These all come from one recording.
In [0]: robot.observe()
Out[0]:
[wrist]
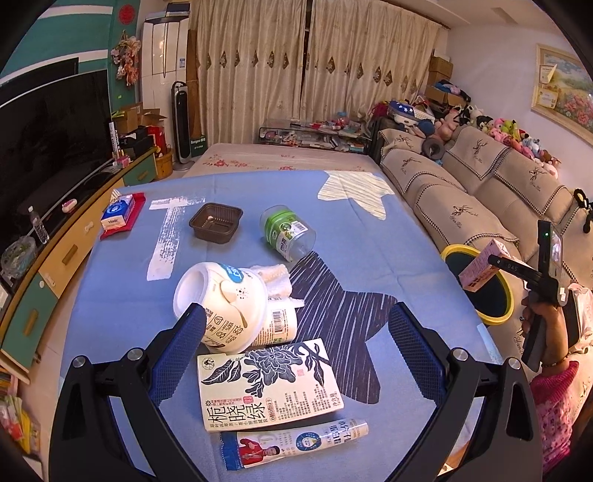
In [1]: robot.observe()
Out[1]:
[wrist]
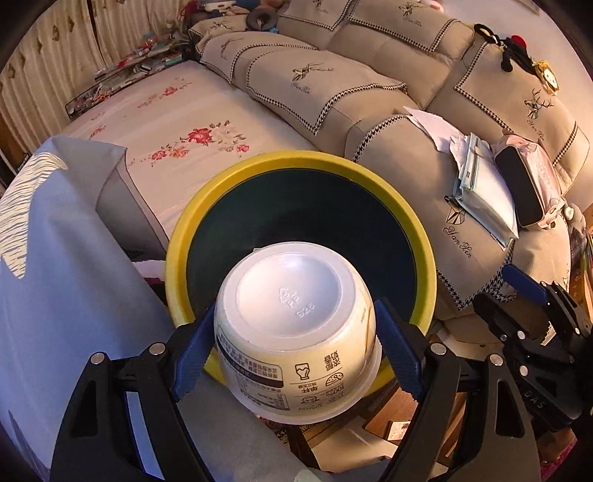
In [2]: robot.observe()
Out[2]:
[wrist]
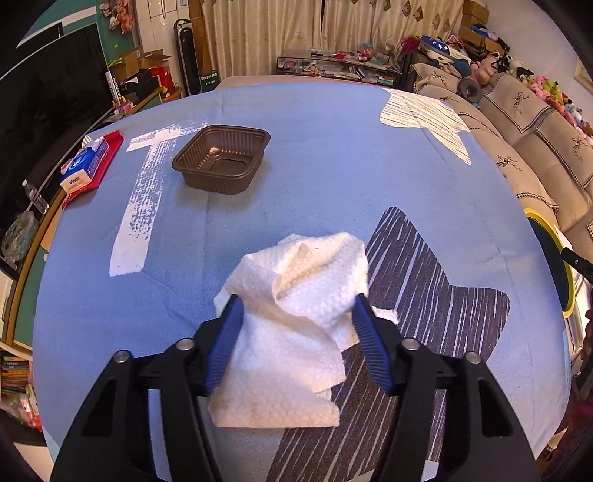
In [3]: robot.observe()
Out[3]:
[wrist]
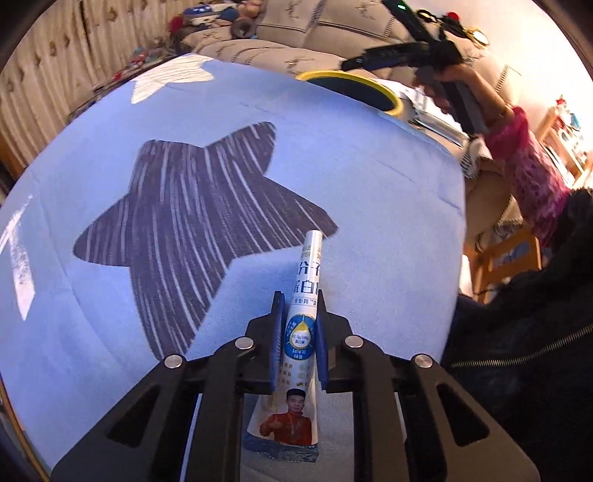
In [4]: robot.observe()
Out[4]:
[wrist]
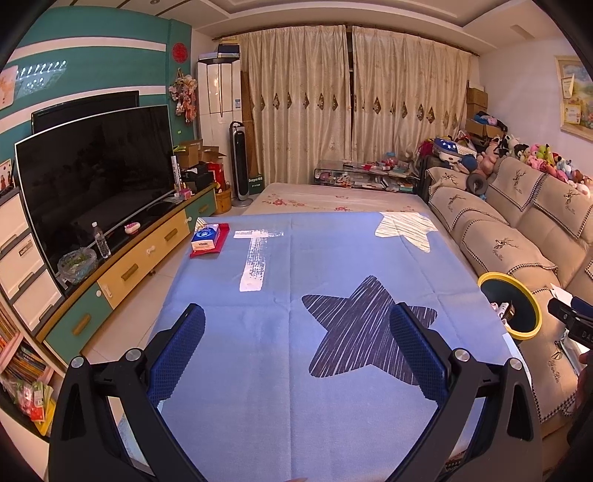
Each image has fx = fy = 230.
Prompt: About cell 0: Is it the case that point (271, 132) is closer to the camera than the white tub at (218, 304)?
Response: no

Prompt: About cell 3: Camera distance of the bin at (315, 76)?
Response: The bin at (315, 76) sits 42.9 centimeters from the camera.

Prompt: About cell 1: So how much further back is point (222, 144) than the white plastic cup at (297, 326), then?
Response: The camera's distance to point (222, 144) is greater than its distance to the white plastic cup at (297, 326) by 79.9 centimeters.

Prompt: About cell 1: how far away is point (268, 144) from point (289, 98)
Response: A string stretched from point (289, 98) to point (268, 144) would measure 22.0 centimeters.

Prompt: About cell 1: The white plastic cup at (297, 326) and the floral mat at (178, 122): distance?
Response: The distance separating the white plastic cup at (297, 326) and the floral mat at (178, 122) is roughly 124.1 centimeters.

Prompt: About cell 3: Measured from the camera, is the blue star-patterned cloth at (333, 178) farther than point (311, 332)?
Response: yes

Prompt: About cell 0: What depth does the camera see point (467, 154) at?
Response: The depth of point (467, 154) is 147.2 centimeters.

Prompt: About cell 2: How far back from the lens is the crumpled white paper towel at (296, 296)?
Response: In camera coordinates, the crumpled white paper towel at (296, 296) has a depth of 11.0 centimeters.

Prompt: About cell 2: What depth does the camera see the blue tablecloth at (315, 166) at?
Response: The camera sees the blue tablecloth at (315, 166) at a depth of 19.7 centimeters.

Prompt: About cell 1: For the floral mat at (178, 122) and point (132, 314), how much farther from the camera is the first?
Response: The depth of the floral mat at (178, 122) exceeds that of point (132, 314) by 82.0 centimeters.

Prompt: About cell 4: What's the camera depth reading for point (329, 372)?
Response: In camera coordinates, point (329, 372) has a depth of 25.0 centimeters.

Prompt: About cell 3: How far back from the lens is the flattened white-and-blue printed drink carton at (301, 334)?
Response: The z-distance from the camera to the flattened white-and-blue printed drink carton at (301, 334) is 9.5 centimeters.

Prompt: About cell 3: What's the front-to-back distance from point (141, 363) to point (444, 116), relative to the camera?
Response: Compared with point (141, 363), point (444, 116) is farther from the lens by 58.8 centimeters.

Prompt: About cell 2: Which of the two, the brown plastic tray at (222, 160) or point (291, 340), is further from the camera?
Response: Of the brown plastic tray at (222, 160) and point (291, 340), the one farther from the camera is the brown plastic tray at (222, 160).

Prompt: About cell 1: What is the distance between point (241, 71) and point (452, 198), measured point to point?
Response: From point (241, 71) to point (452, 198) it is 115.1 centimeters.

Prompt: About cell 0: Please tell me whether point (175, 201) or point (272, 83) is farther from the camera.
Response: Ranking point (175, 201) and point (272, 83) by depth, the farther comes out as point (272, 83).

